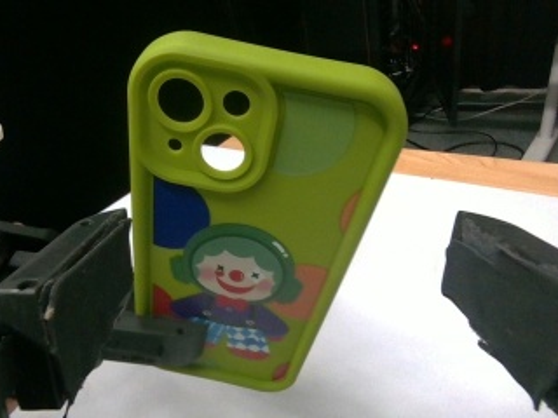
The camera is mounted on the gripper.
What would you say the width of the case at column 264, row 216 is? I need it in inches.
2.9 in

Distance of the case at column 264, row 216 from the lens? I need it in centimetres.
11.9 cm

